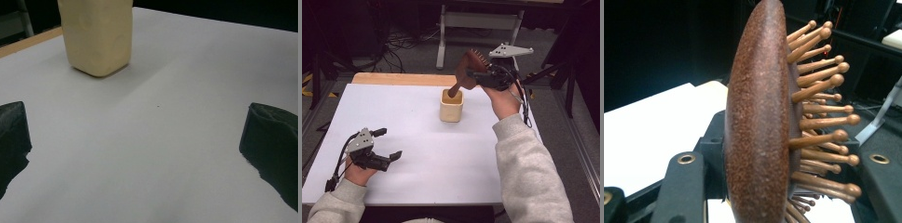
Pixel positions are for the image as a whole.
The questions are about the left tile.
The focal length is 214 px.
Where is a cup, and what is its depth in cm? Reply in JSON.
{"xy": [99, 36], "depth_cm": 27.4}
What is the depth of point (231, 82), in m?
0.31
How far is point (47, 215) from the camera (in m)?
0.16
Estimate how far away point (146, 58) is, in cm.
37.2
